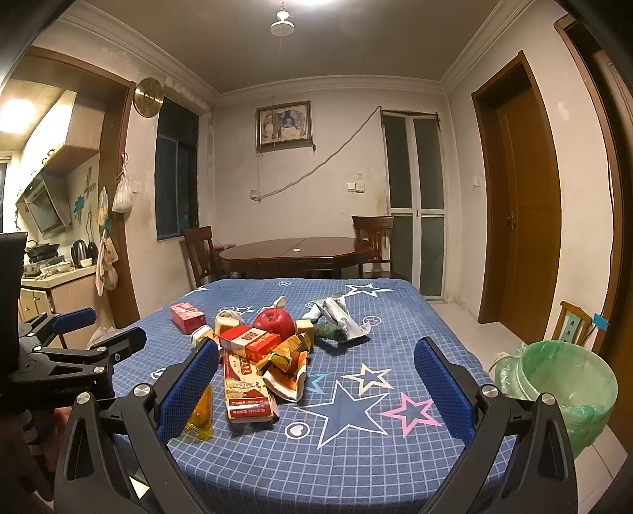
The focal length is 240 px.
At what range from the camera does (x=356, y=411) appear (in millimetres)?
254

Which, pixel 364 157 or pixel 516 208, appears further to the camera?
pixel 364 157

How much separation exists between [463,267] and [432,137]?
1.470 meters

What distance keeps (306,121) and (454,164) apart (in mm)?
1660

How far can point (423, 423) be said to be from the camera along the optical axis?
8.43 inches

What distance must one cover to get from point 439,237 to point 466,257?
0.375 meters

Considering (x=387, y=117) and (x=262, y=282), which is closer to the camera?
(x=262, y=282)

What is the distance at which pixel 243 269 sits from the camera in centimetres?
138.7

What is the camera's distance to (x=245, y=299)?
704 mm

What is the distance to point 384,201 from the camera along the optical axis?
2.355 metres

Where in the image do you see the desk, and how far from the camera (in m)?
[395, 454], 0.179 m

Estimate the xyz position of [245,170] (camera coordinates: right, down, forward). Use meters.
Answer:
(-0.767, -1.059, 2.401)

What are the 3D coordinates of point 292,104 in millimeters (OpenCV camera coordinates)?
(-256, -1764, 2174)

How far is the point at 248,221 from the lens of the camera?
2518 mm

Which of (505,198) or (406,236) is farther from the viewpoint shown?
(406,236)

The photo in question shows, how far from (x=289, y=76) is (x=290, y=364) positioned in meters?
2.805

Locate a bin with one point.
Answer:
[570, 379]

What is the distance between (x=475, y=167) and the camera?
1.797 meters

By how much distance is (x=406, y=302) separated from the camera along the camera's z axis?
61.5 centimetres
